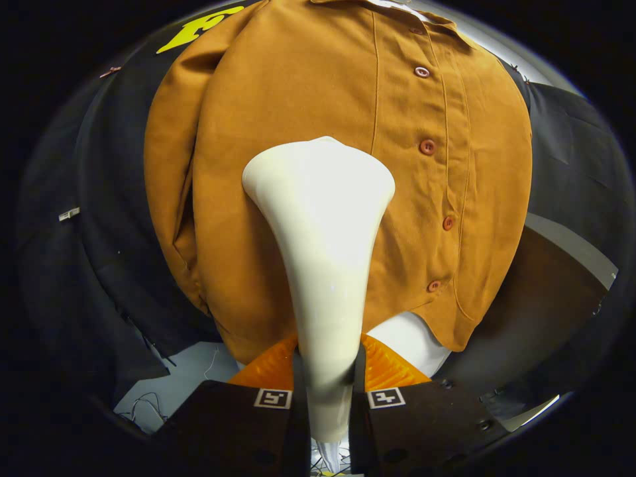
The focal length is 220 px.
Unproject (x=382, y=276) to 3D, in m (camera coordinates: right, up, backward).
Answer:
(0.060, -0.040, -0.192)

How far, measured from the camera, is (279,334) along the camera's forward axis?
0.19m

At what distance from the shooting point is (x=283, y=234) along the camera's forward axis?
0.367 ft

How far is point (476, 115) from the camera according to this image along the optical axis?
5.51 inches

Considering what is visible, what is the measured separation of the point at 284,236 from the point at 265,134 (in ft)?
0.29

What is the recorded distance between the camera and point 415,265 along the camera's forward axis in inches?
7.47

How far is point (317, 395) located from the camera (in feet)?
0.32

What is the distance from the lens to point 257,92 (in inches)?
4.70

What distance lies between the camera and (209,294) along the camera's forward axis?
0.18 metres

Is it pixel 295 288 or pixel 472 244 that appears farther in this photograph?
pixel 472 244

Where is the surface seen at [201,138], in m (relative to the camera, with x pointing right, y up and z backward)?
(-0.089, 0.087, -0.130)

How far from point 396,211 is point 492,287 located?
183 mm

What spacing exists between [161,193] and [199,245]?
0.209ft

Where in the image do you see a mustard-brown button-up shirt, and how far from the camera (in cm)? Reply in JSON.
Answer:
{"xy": [313, 86], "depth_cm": 12.5}

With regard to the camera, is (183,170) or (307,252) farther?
(183,170)

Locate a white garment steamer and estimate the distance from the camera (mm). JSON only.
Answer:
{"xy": [322, 218], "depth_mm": 107}

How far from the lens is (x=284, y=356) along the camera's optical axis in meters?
0.11

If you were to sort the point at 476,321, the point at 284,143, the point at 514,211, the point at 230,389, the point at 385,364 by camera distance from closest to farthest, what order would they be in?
the point at 230,389 < the point at 385,364 < the point at 284,143 < the point at 514,211 < the point at 476,321

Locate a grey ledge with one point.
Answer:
(571,245)

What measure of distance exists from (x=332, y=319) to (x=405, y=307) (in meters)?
0.15
